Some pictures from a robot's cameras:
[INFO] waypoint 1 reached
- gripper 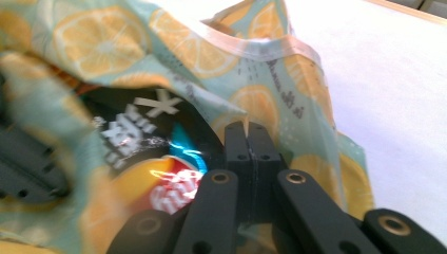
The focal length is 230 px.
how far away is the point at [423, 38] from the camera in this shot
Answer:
24.9 centimeters
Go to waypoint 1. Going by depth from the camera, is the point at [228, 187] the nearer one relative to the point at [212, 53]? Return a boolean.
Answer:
true
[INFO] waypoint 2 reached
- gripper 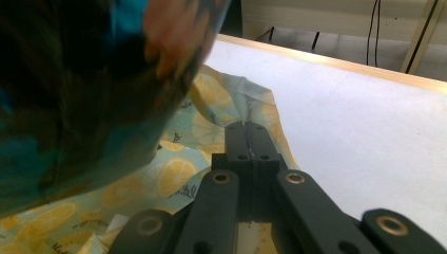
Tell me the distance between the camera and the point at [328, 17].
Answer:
135.6 centimeters
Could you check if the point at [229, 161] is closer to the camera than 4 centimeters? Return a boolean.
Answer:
false
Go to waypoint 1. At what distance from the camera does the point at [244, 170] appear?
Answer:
7.8 centimeters
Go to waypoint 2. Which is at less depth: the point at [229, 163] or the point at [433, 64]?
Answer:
the point at [229, 163]
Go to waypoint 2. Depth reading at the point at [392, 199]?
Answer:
20.1 centimeters
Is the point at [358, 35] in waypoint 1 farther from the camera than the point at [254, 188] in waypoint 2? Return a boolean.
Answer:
true
